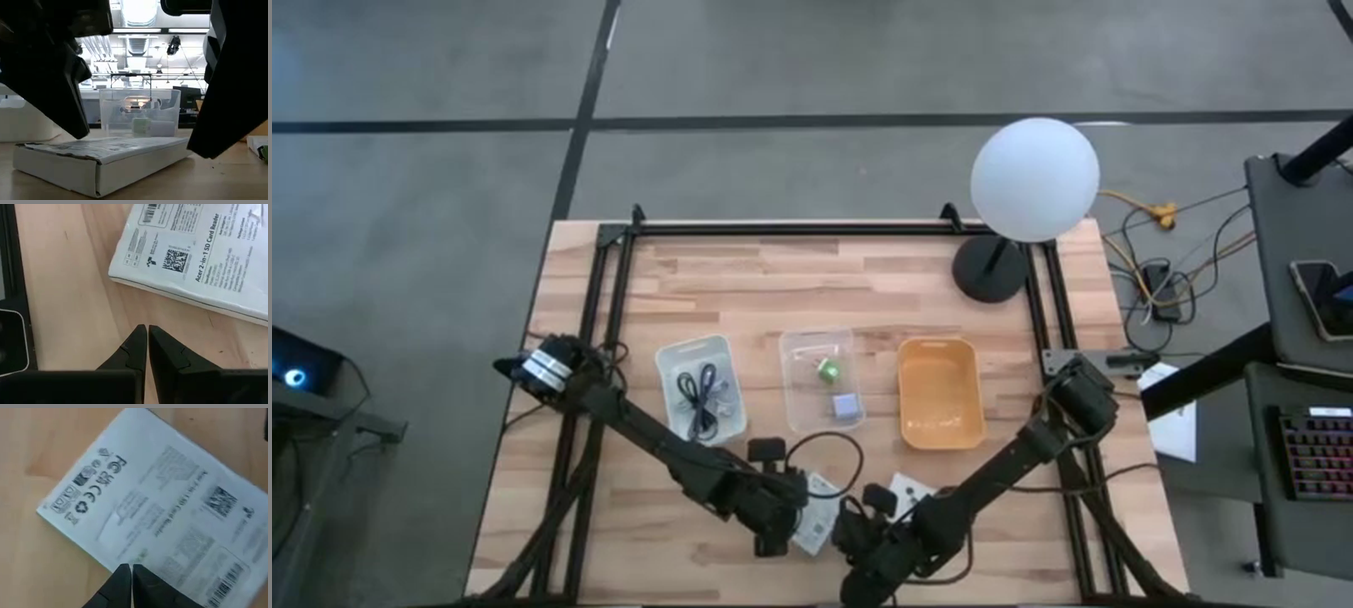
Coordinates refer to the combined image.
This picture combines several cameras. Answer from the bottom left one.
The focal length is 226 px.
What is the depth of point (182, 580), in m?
0.11
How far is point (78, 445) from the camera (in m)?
0.14
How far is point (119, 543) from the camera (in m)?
0.11
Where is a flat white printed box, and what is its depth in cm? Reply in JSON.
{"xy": [170, 525], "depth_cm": 11.4}
